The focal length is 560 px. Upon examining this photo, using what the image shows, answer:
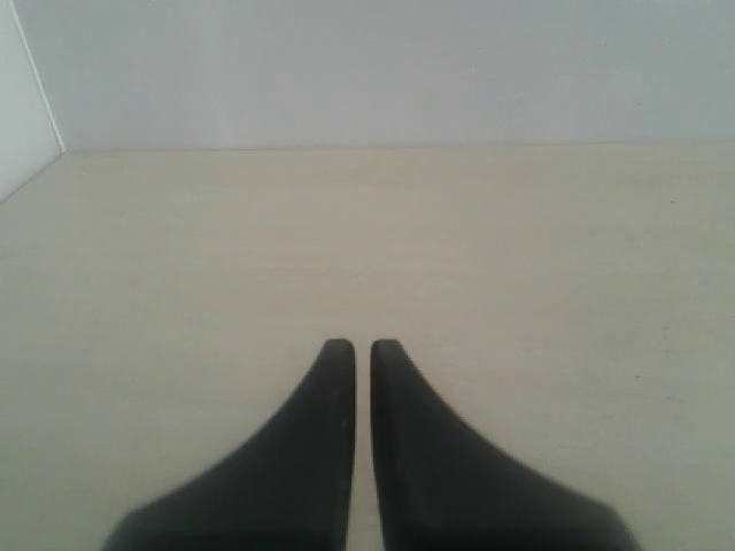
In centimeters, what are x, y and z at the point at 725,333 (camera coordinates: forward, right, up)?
(37.2, 23.5, -5.4)

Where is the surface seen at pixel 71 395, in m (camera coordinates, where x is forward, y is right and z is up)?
(0.353, -0.182, -0.090)

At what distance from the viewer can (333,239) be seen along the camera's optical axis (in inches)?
19.14

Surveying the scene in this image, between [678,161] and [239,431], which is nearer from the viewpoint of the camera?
[239,431]

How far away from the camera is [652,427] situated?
1.033 feet

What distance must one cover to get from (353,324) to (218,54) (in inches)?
12.92

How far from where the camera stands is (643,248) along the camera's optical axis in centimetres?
45.4

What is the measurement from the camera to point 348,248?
47.3 centimetres

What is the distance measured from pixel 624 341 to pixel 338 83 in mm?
365

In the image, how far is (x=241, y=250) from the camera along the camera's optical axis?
1.569ft

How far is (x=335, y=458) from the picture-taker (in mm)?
70

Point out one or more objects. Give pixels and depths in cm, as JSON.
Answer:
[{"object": "side wall", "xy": [23, 103], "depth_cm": 59.1}]

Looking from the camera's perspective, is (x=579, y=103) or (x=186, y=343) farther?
(x=579, y=103)

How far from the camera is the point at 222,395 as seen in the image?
0.348 meters

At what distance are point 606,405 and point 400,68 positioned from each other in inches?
14.65

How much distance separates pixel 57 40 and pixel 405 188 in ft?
1.235

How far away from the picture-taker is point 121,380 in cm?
36.2

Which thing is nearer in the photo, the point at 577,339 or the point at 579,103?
the point at 577,339
